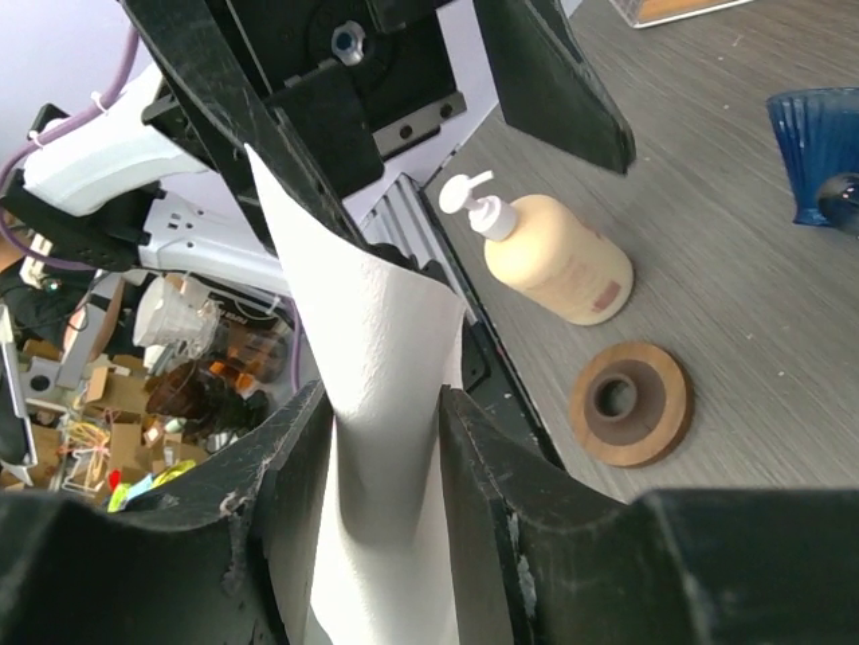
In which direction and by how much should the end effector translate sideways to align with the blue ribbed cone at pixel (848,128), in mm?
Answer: 274mm right
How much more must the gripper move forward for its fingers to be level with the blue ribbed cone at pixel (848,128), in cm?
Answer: 22.9cm
